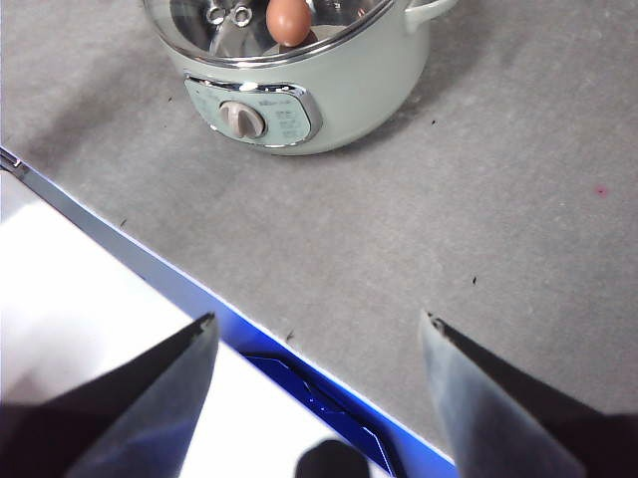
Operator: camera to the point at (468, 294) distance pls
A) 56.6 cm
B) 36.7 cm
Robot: B
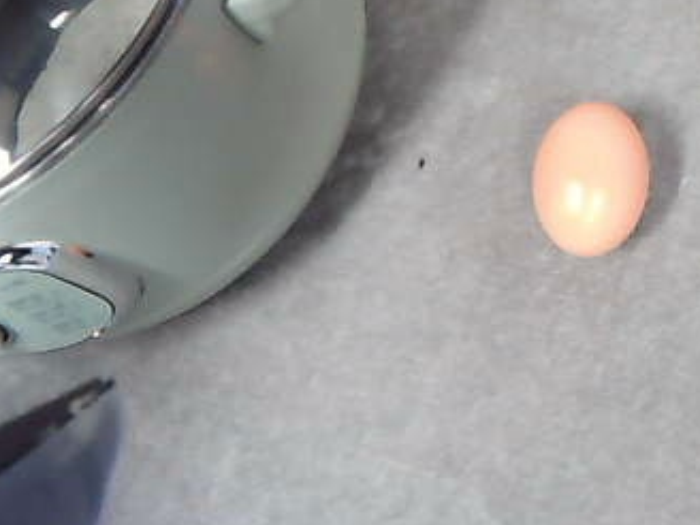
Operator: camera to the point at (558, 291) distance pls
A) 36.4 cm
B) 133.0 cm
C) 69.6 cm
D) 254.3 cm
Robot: A
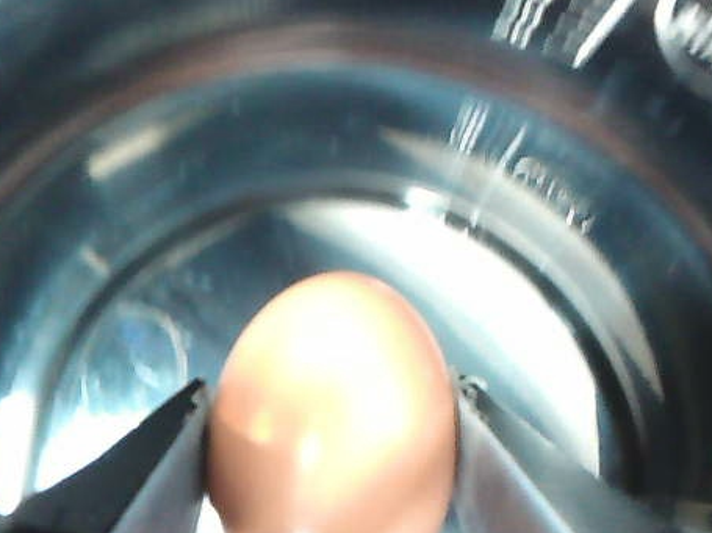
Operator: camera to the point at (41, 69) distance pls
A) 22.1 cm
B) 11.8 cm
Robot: B
